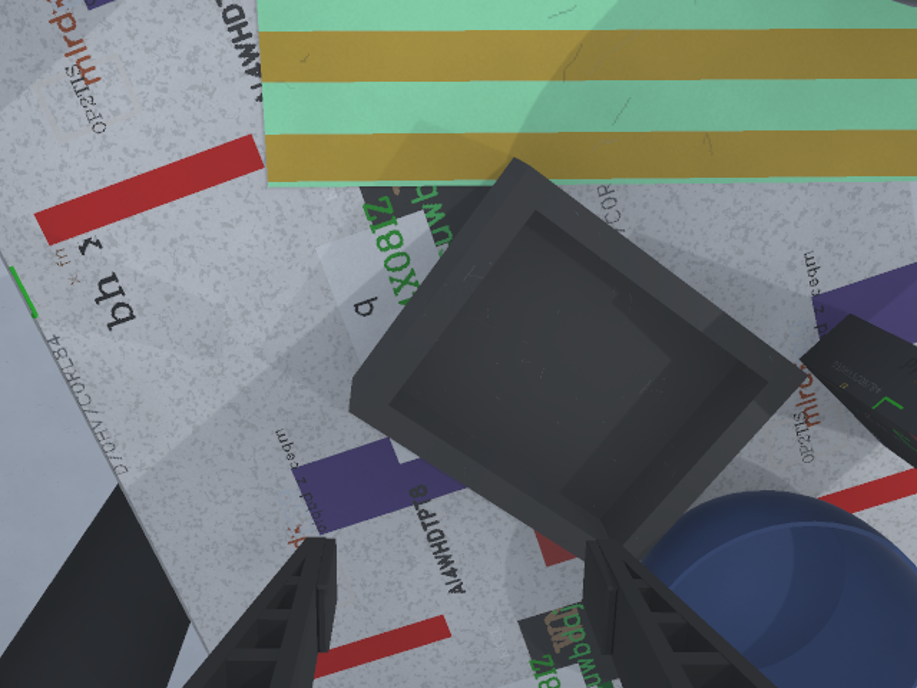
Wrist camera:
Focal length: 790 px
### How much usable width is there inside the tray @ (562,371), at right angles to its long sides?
0.060 m.

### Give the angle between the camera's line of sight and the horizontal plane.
71 degrees.

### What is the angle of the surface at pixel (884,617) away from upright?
14 degrees.

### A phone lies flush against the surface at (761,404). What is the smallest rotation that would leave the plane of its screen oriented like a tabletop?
1 degree.

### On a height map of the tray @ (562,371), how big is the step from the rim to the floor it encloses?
0.017 m.

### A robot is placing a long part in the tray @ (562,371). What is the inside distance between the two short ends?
0.075 m.

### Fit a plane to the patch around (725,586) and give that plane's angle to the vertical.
90 degrees.

